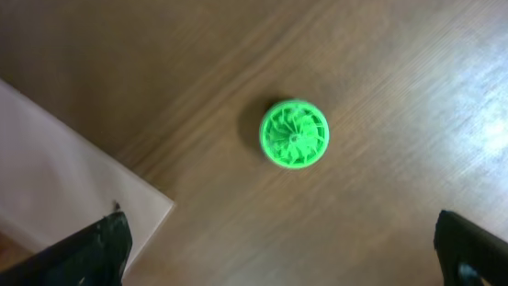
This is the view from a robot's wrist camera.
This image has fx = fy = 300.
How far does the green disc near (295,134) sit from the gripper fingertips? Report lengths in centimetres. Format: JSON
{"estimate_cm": 12.2}

